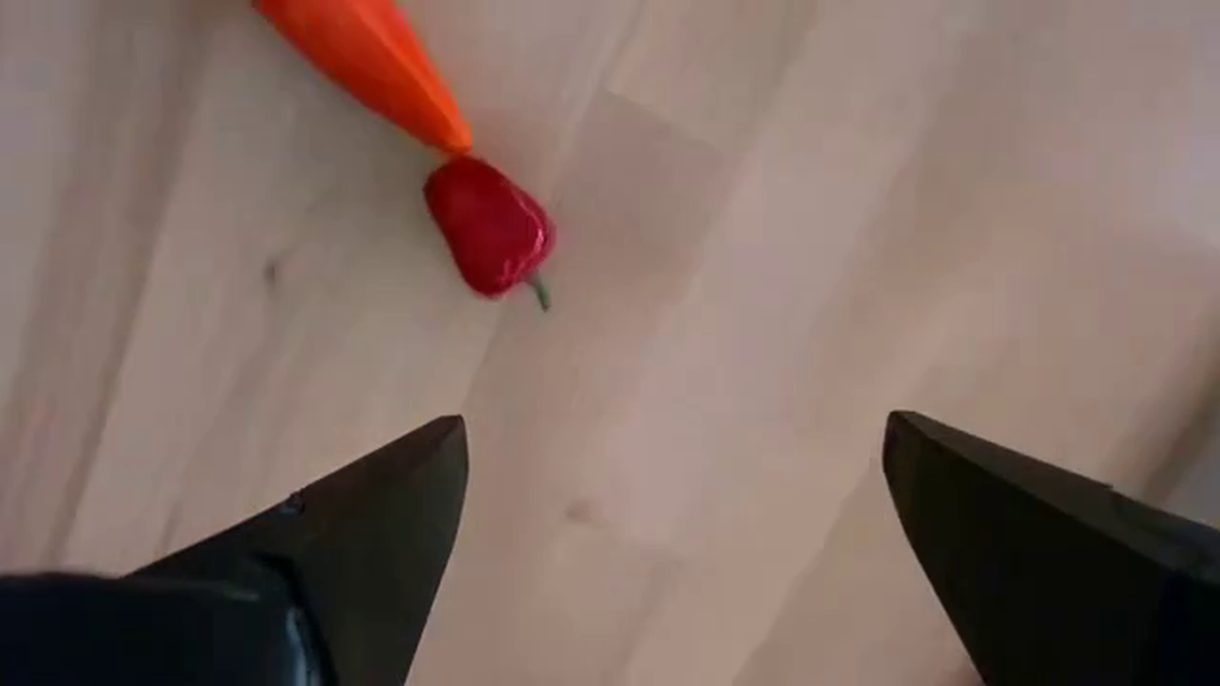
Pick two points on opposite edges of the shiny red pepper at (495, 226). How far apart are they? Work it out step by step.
Actual span ~ 3.6 cm
Opposite edges: (461, 156), (522, 281)
Span in pixels = sqrt((522 - 461)**2 + (281 - 156)**2) = 139 px
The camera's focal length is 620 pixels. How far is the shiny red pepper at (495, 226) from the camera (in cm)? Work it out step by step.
Depth = focal length * actual span / span in pixels = 620 * 3.6 / 139 = 16.1 cm
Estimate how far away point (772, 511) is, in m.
0.222
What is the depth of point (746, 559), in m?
0.226
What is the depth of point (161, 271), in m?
0.176
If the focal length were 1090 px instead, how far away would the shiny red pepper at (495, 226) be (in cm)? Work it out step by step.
Depth = focal length * actual span / span in pixels = 1090 * 3.6 / 139 = 28.2 cm
